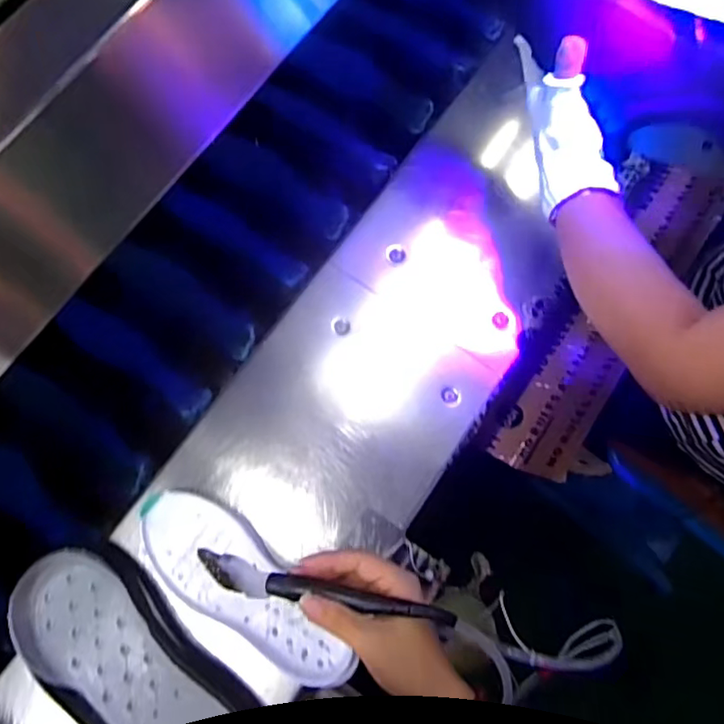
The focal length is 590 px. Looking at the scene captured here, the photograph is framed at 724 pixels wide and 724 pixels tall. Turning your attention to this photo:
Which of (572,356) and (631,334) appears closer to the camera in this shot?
(631,334)

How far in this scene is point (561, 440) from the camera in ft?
2.141

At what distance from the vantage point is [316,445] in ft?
1.896

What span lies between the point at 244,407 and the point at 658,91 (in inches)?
17.78

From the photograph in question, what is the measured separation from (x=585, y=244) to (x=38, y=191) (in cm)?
45.9

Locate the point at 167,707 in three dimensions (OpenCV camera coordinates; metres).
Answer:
(-0.157, 0.279, 0.474)

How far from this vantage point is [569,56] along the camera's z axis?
0.478 m

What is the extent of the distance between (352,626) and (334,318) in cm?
33.1

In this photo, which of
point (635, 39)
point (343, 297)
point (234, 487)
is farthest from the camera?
point (343, 297)

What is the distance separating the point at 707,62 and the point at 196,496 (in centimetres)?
53.8

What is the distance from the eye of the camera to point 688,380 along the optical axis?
0.439 metres

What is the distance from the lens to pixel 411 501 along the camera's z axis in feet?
1.850

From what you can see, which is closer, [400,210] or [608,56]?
[608,56]

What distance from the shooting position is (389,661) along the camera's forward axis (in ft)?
1.168

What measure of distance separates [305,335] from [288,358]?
0.029 m

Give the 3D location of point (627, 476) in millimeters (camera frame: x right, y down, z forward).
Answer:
(355, 153, 785)

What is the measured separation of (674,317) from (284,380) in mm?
354

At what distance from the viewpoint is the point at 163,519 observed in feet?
1.707

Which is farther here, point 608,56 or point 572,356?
point 572,356

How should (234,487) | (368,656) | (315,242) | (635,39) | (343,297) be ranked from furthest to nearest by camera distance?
1. (315,242)
2. (343,297)
3. (234,487)
4. (635,39)
5. (368,656)

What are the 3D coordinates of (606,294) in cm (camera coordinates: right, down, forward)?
(20.2, -5.6, 48.5)

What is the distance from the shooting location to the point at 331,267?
25.04 inches

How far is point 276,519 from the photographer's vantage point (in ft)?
1.805
